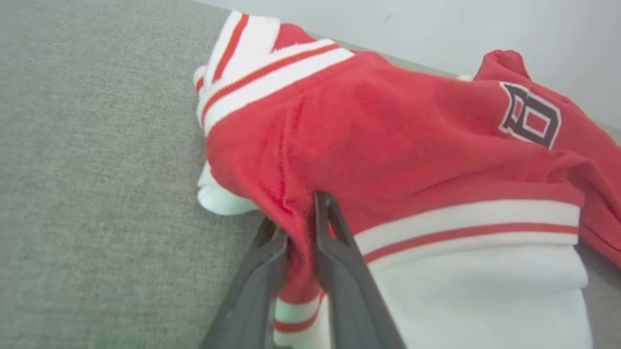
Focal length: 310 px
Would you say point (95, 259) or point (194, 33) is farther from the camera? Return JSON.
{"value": "point (194, 33)"}

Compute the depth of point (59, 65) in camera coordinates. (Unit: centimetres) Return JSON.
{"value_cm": 15.1}

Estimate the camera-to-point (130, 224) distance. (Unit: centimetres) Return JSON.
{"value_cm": 10.5}

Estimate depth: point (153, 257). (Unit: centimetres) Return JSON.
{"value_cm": 10.1}

